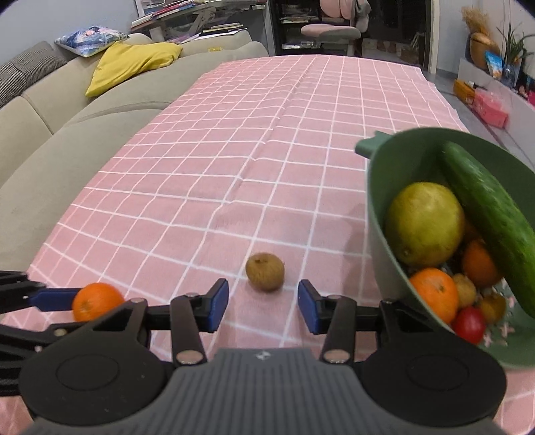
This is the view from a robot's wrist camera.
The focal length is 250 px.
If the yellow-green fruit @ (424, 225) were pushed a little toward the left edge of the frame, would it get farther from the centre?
no

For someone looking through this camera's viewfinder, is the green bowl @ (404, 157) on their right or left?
right

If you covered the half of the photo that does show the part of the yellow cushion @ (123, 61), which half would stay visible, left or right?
right

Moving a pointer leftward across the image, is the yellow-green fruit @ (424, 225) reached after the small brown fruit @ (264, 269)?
no

